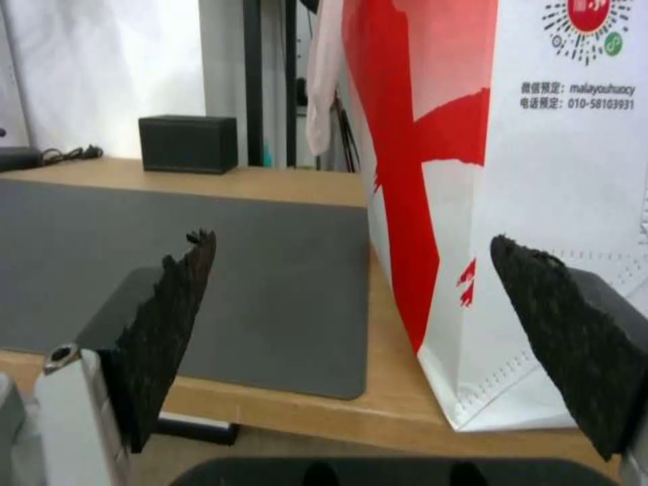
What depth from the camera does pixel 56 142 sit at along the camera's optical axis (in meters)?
0.98

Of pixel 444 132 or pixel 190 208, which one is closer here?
pixel 444 132

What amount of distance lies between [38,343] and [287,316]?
0.22 meters

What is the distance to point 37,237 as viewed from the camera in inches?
17.94

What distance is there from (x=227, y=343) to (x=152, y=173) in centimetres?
62.3

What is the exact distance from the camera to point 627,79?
17.7 cm

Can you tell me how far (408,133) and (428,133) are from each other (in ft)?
0.05

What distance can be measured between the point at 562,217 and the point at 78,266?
0.49 metres

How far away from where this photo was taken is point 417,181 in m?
0.22

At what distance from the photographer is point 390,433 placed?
0.850ft

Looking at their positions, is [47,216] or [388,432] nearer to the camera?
[388,432]

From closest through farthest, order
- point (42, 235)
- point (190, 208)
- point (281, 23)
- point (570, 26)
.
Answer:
point (570, 26) < point (42, 235) < point (190, 208) < point (281, 23)

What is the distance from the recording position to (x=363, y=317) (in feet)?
1.14

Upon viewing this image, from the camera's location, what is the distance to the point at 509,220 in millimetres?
200

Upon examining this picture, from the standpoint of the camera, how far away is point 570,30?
0.17 m

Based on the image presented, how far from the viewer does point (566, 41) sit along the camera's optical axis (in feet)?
0.58

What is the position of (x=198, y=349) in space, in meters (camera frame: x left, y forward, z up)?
(0.113, 0.297, -0.069)

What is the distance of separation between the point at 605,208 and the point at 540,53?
0.265ft

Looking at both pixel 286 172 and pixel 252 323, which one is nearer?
pixel 252 323

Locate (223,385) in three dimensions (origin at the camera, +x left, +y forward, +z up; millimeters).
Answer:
(84, 274, -86)

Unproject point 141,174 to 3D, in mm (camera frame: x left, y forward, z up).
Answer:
(432, 775, 129)

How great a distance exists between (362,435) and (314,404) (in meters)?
0.04

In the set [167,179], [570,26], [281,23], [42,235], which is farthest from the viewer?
[281,23]
